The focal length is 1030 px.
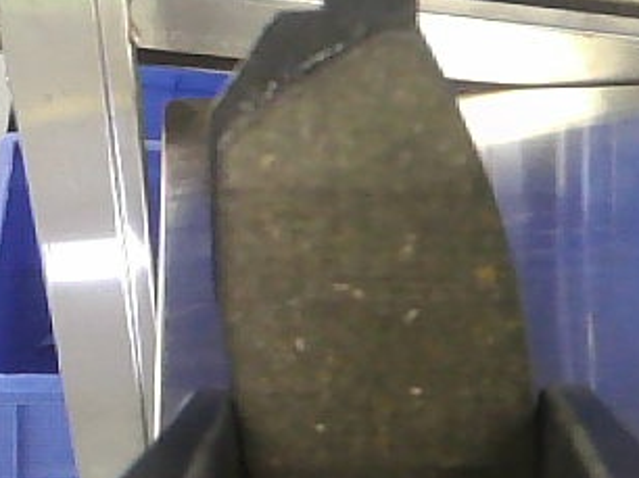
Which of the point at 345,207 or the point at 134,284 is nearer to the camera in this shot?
the point at 345,207

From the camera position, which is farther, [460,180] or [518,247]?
[518,247]

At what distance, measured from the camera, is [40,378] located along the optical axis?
2.636 feet

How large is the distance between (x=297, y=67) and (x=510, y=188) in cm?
42.4

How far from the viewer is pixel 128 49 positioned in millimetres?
556

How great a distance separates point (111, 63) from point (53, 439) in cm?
38.4

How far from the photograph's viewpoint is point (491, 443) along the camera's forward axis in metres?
0.114

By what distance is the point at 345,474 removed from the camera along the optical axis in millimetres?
115

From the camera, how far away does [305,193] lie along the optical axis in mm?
112

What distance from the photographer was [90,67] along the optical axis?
55.4 centimetres

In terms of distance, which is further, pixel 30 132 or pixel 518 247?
pixel 30 132

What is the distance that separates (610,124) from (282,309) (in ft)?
1.639

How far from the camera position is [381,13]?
0.114 meters

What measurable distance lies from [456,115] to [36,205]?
51.8cm

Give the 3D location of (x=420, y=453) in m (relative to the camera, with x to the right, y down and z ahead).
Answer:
(0.011, 0.024, 0.114)

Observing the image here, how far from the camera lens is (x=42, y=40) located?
54.0 centimetres

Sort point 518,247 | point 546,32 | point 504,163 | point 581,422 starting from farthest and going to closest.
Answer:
point 546,32
point 504,163
point 518,247
point 581,422

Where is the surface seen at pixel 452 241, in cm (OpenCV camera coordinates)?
(1.5, 0.0, 11.2)

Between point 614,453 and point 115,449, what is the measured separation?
0.655 meters

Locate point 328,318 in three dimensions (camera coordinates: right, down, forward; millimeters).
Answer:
(1, 9, 113)

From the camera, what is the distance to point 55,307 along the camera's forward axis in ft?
2.109

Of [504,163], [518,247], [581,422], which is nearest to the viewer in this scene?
[581,422]
